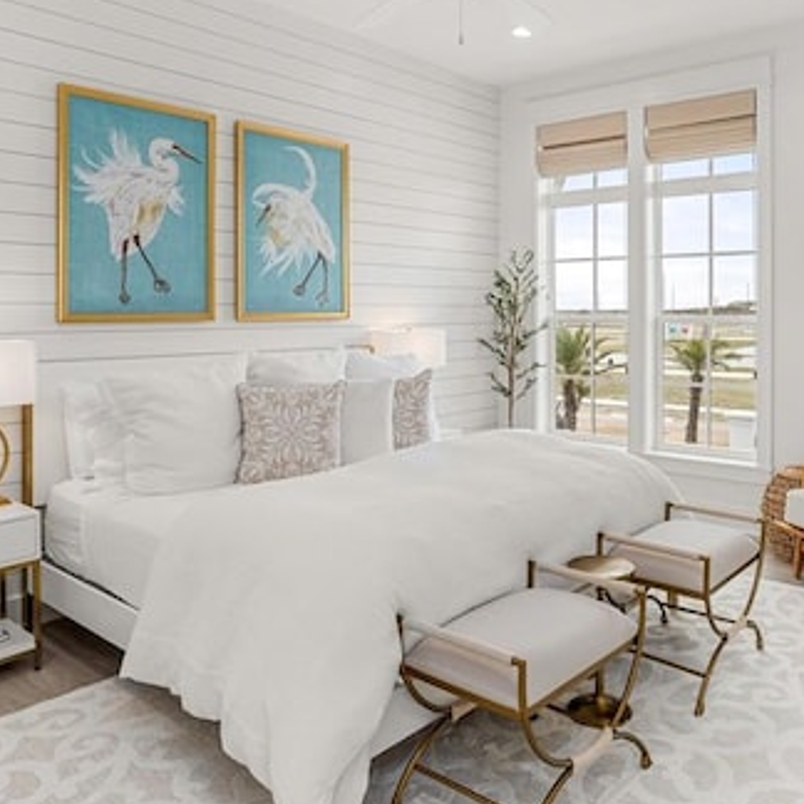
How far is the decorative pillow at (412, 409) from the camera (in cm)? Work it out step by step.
Edge pixels: (411, 374), (414, 446)
Actual size: about 34.5 cm
Size in pixels = sqrt((414 - 411)^2 + (446 - 374)^2) = 72 px
Focal length: about 780 px
Distance from the camera = focal length * actual size / size in pixels = 780 * 34.5 / 72 = 373.8 cm
